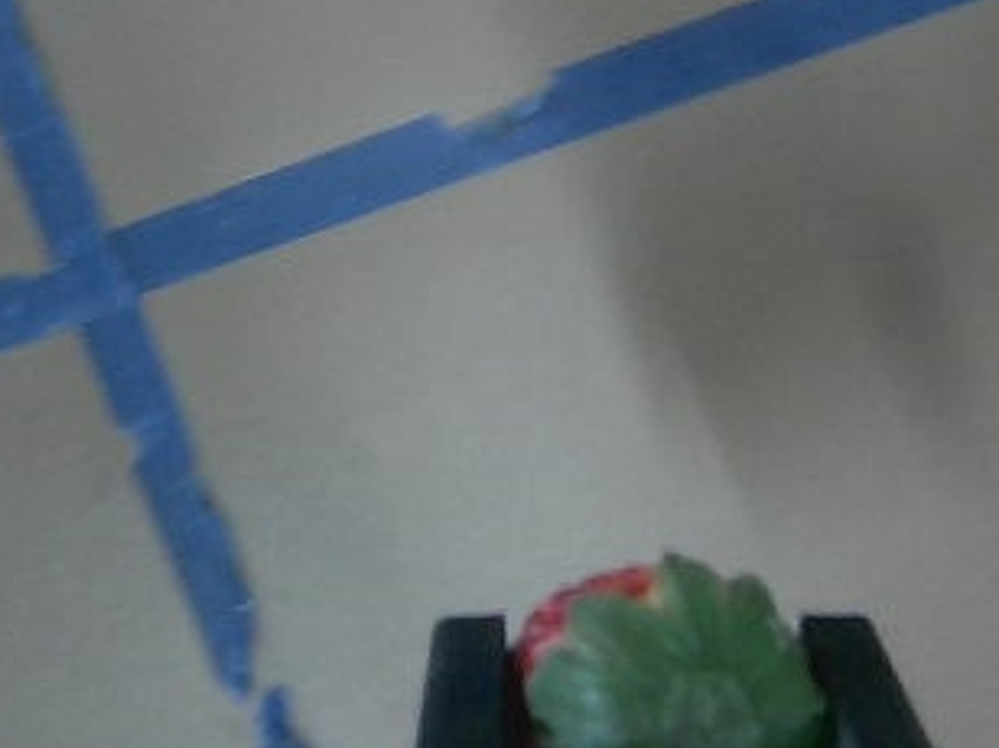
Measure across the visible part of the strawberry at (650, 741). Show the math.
True size ≈ 2.5 cm
Edge pixels: (528, 741), (815, 741)
Size in the image = 815 − 528 = 287 px
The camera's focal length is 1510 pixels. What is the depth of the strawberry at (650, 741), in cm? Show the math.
Depth = focal length × true size / size in the image = 1510 × 2.5 / 287 = 13.2 cm
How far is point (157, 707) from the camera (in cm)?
21.7
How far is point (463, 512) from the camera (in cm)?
21.1
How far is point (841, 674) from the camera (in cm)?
14.3
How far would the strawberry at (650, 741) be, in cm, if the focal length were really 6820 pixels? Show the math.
Depth = focal length × true size / size in the image = 6820 × 2.5 / 287 = 59.4 cm
